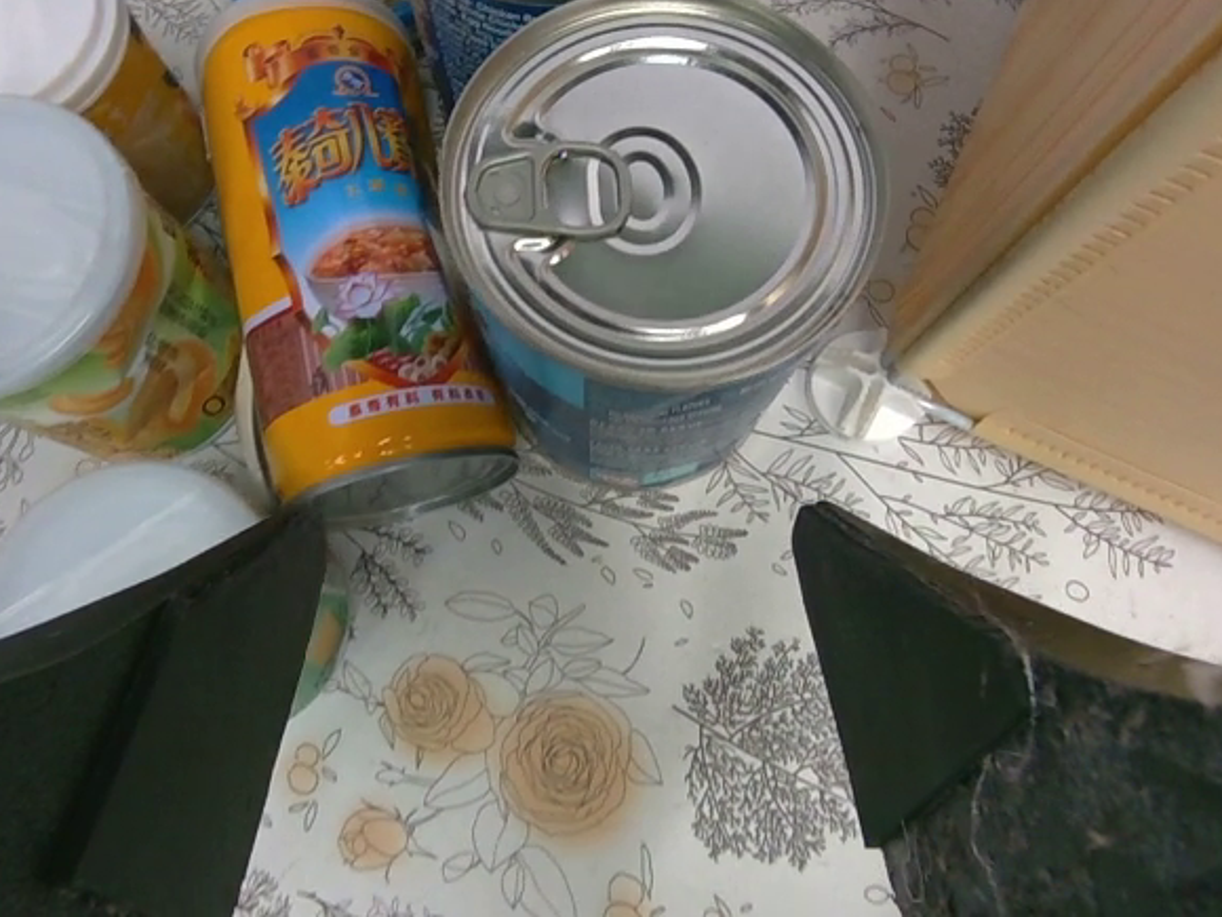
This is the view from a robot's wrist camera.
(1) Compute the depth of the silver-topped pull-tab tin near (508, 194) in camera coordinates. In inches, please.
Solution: It's 6.2 in away.
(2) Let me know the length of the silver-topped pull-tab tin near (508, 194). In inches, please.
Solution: 1.2 in end to end.
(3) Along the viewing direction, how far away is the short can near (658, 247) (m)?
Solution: Estimated at 0.157 m.
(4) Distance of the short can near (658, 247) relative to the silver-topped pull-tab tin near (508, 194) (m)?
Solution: Estimated: 0.030 m.
